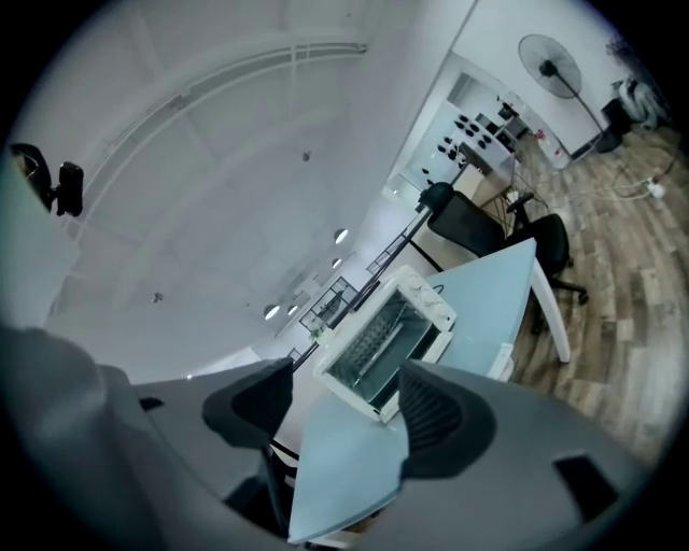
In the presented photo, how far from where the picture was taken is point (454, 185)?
1475 millimetres

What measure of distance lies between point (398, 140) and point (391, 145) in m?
0.207

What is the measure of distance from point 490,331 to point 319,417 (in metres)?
0.871

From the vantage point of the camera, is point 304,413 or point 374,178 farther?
point 374,178

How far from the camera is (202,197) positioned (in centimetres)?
184.7

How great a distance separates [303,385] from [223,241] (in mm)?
3148

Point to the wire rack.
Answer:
[377, 343]

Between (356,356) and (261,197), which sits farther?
(261,197)

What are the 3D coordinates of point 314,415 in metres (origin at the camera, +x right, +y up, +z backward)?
(-0.173, -0.763, -0.746)

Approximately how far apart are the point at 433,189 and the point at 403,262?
583 millimetres

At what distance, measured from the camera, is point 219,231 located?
251.7cm

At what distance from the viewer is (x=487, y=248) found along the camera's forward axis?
87.6 cm

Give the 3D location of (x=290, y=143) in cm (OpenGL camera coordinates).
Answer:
(-100.8, 246.3, -235.6)

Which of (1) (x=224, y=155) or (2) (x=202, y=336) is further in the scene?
(2) (x=202, y=336)

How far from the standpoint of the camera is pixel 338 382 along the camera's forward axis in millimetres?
403

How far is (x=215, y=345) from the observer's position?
2998 millimetres

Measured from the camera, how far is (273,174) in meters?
2.634

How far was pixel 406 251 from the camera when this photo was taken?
1216 mm
